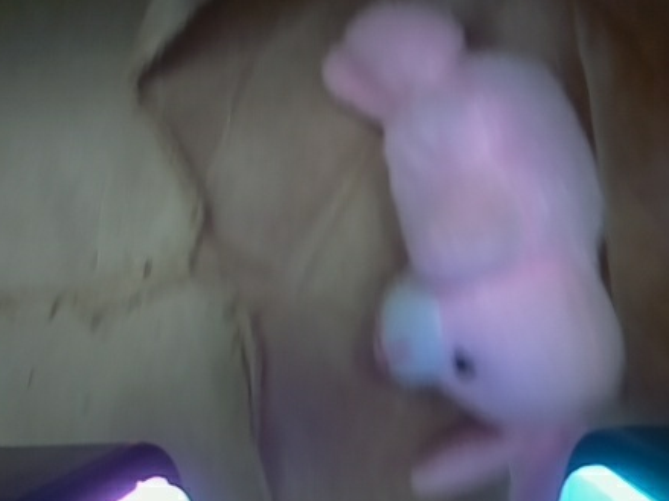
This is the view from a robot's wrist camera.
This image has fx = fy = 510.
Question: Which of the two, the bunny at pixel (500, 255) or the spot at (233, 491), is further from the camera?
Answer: The spot at (233, 491).

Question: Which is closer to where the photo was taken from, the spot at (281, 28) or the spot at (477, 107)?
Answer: The spot at (477, 107).

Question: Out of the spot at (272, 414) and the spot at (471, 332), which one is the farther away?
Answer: The spot at (272, 414).

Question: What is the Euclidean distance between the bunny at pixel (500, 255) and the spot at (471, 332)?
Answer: 0.5 inches.

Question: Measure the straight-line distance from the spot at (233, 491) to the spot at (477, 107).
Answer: 3.5 inches.

